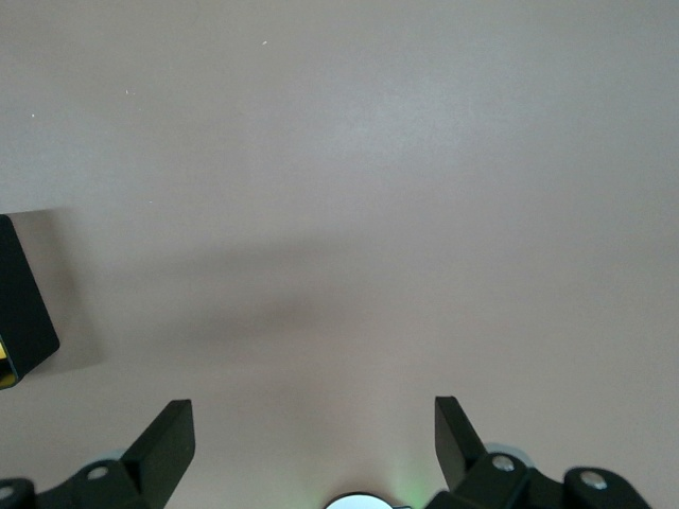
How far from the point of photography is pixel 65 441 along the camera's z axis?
26.99 inches

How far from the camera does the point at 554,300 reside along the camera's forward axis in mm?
637

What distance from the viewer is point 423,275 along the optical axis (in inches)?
24.79

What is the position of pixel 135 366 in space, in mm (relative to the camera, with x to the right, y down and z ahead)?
(-335, 178, 659)

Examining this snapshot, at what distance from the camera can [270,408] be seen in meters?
0.674

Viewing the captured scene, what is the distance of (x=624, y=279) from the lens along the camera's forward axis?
0.631 m

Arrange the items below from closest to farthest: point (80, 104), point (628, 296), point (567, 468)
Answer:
1. point (80, 104)
2. point (628, 296)
3. point (567, 468)

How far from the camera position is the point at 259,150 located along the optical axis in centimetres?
59.3

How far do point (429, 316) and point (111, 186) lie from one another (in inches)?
20.37

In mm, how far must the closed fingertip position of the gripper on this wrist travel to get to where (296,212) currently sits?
467

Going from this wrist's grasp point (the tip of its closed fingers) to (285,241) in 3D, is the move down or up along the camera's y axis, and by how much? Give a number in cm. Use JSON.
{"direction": "up", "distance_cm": 8.2}

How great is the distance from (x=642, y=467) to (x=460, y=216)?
0.543 meters

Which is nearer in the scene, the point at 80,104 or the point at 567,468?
the point at 80,104

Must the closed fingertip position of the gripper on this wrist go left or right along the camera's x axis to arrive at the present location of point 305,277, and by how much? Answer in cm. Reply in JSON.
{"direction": "left", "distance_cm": 4.6}

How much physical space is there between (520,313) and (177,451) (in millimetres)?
607

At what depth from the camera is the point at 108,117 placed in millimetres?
584

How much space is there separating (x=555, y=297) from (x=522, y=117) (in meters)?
0.279

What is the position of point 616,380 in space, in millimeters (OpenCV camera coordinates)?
(448, 203, 663)

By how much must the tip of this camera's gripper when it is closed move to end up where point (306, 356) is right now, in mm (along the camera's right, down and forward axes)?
(-47, 101, 492)

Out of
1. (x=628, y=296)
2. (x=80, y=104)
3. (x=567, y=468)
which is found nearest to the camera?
(x=80, y=104)

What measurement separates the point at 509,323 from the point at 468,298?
80 millimetres

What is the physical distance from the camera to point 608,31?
0.562 m

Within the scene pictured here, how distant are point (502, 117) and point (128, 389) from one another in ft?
2.358

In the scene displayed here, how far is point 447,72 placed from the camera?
57.3 cm

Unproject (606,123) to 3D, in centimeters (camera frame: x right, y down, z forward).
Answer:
(38.1, -19.1, 58.6)

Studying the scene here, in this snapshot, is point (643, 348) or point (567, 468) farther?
point (567, 468)

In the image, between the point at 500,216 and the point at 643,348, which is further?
the point at 643,348
